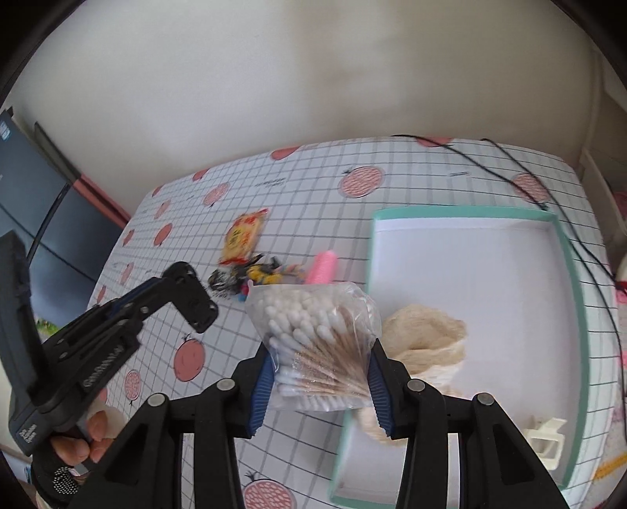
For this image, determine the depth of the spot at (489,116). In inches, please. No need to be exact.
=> Depth: 11 in.
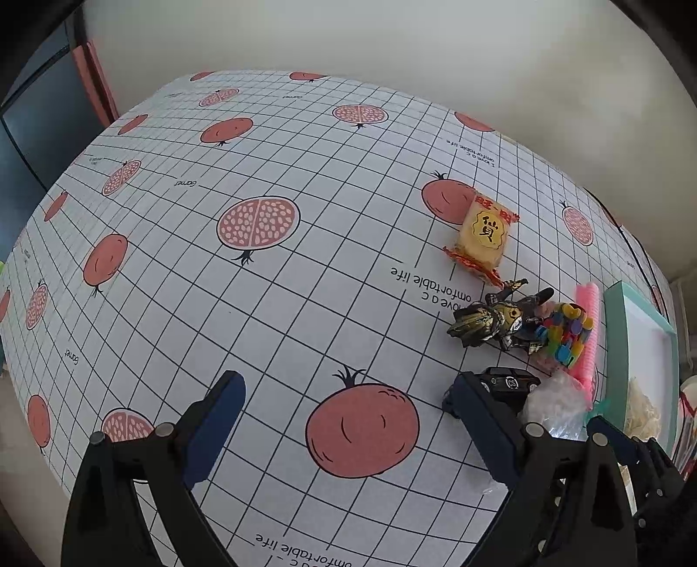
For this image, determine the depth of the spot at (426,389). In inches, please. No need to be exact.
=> Depth: 6 in.
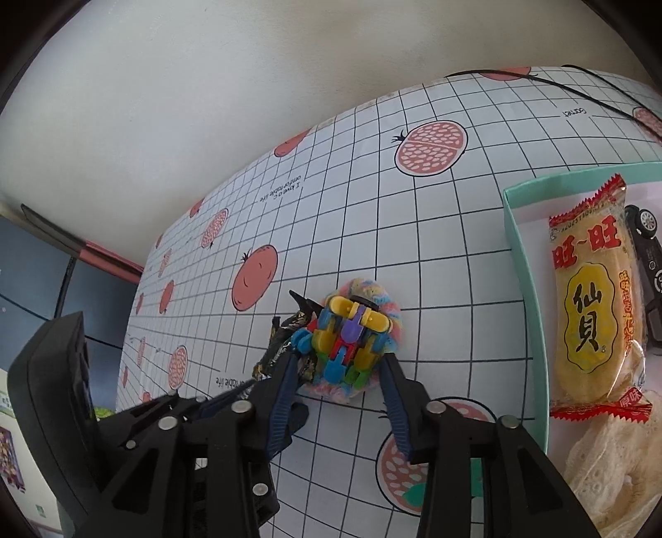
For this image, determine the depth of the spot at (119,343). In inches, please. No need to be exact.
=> Depth: 43 in.
